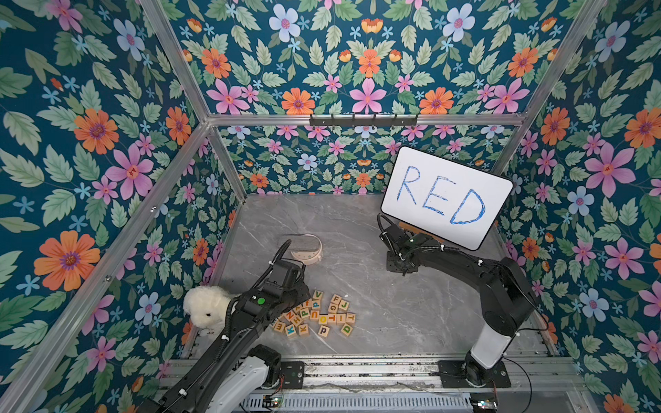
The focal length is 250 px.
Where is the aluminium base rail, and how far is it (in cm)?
(339, 374), 76.5 cm
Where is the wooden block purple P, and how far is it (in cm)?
(323, 331), 81.0 cm
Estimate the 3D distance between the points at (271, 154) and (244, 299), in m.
0.715
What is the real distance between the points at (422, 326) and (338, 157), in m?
0.744
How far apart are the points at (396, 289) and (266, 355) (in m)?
0.484
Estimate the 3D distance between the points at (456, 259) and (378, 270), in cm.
44.7
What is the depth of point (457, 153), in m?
1.090
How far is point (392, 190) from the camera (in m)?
1.035
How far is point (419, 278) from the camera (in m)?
0.961
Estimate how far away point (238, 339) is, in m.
0.484
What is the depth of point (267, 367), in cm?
63.5
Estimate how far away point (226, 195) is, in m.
1.140
